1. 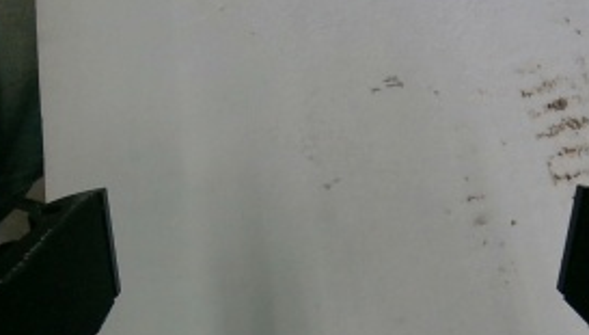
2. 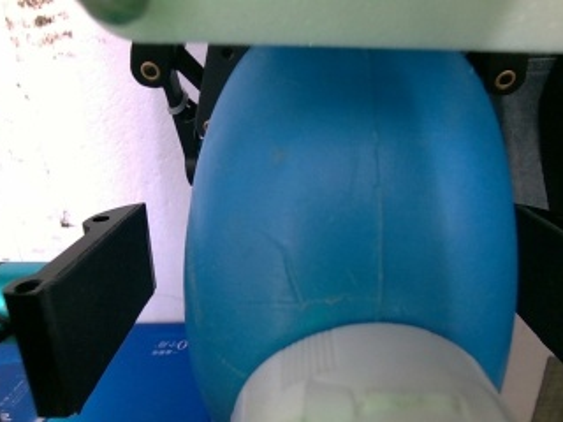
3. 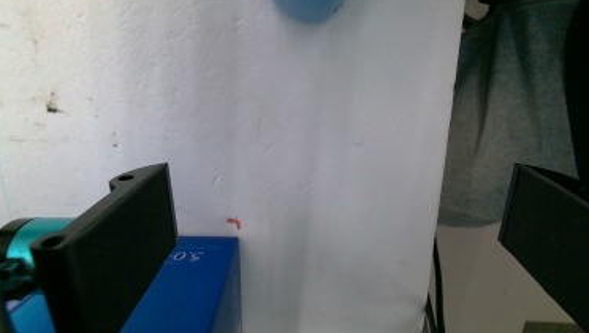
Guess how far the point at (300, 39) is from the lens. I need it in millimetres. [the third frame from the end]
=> 231
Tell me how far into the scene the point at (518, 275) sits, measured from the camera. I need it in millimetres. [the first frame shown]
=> 202
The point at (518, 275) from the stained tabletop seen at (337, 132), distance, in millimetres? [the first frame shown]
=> 100
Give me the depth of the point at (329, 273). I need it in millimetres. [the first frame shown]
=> 198
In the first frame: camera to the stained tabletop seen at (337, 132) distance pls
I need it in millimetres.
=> 218
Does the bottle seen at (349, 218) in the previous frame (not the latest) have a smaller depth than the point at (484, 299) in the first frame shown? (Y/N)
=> Y
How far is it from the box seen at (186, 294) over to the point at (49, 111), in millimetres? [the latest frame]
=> 146
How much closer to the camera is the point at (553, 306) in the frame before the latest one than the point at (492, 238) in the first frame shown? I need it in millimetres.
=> 126
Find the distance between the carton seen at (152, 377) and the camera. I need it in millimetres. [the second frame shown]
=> 250
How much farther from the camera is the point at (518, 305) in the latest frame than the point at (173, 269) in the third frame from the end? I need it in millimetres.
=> 818
